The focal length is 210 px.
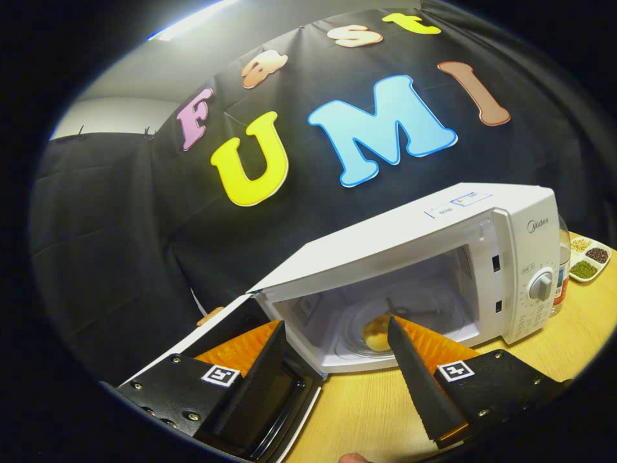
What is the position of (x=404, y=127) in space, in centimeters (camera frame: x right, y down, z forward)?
(24.5, -32.8, 45.7)

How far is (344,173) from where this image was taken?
56.2 cm

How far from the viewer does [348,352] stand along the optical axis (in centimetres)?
28.8

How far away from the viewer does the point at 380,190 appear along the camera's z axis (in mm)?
534

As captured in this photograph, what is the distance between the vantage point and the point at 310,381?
25.4cm

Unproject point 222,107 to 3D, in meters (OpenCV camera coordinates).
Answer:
(-0.394, -0.614, 0.702)

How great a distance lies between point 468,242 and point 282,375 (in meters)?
0.31

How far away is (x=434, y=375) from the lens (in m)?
0.06

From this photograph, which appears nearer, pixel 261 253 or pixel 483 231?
pixel 483 231

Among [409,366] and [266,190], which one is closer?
[409,366]

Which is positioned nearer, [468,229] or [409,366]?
[409,366]

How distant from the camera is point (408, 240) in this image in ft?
0.57

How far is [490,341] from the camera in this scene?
175 millimetres

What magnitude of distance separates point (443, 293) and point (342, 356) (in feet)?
0.73

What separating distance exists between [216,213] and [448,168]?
2.605ft

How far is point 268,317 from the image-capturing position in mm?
260

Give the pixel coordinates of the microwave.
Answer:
(432, 256)

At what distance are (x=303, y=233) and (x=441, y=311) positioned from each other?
46.8 cm
